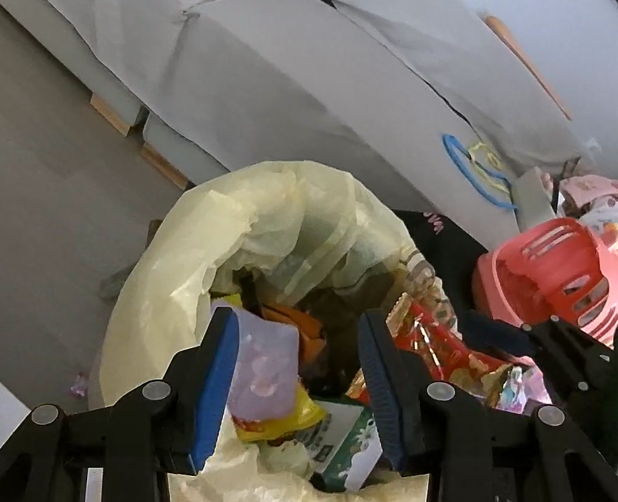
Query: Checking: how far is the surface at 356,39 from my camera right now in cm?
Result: 89.6 cm.
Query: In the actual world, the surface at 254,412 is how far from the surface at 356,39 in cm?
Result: Approximately 95.2 cm.
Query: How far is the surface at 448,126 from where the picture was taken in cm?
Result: 87.3 cm, roughly.
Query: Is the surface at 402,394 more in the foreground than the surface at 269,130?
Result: Yes.
